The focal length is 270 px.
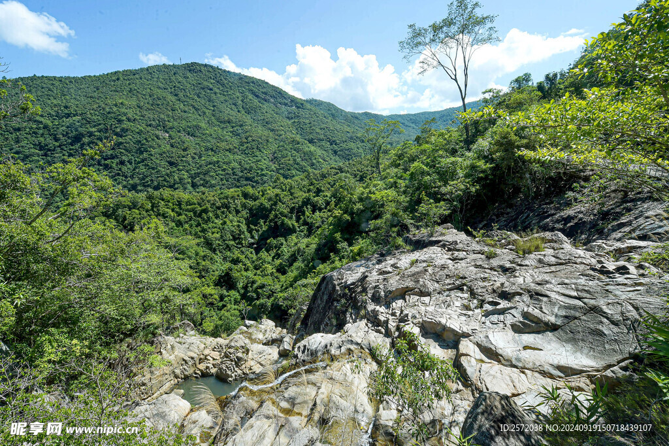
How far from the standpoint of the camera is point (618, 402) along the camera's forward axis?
3682mm

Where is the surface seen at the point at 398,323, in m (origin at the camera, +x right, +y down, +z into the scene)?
(2.06, 3.25, 8.67)

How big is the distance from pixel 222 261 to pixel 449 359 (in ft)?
193

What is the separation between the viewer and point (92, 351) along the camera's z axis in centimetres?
1183

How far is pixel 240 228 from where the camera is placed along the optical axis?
67688mm

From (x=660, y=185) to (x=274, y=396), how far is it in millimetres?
8613

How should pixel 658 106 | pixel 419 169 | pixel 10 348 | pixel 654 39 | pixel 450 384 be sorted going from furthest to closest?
pixel 419 169, pixel 10 348, pixel 450 384, pixel 658 106, pixel 654 39

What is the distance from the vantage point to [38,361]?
815 centimetres

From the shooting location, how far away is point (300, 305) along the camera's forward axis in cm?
2741

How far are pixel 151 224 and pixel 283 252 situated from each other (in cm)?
3339

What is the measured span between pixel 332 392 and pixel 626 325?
5.95 m

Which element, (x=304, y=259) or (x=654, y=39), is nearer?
(x=654, y=39)

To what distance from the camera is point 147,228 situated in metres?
26.2

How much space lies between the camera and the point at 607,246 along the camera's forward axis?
7.73 m

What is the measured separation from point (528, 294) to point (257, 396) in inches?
295

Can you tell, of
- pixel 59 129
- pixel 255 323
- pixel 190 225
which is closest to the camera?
pixel 255 323

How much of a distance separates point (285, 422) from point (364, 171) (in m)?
58.2

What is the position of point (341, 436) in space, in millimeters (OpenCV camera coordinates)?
(129, 4009, 5027)

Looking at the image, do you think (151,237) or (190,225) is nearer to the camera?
(151,237)

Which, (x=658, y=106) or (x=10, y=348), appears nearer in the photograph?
(x=658, y=106)

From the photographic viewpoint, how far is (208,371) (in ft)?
70.4

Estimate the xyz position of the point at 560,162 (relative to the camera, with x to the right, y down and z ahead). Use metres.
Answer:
(9.47, -2.54, 11.23)

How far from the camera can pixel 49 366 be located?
8.16 m
